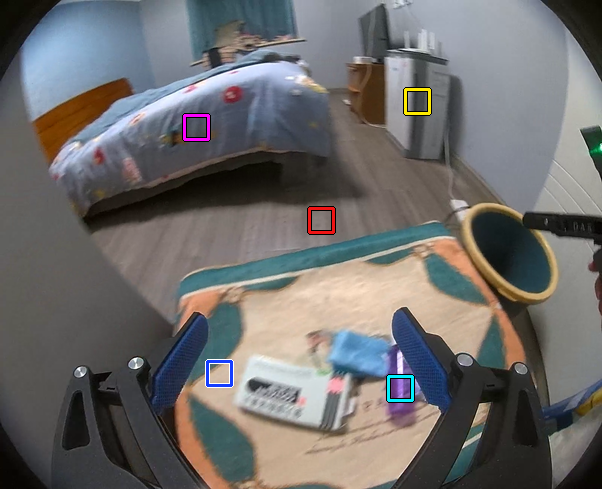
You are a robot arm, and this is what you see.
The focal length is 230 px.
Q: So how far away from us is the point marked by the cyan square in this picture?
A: about 20.6 cm
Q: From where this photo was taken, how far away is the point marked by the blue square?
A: about 26.8 cm
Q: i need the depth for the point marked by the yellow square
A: about 86.3 cm
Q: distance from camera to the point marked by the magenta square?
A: about 76.8 cm
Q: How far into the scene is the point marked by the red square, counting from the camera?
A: about 80.8 cm
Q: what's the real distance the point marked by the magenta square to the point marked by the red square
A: about 62.9 cm
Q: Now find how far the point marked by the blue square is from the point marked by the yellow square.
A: about 126.7 cm
